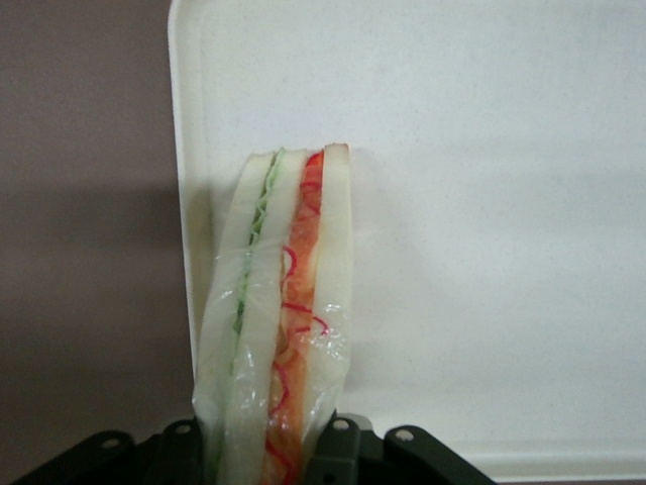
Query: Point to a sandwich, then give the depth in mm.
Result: 277,334, 115 mm
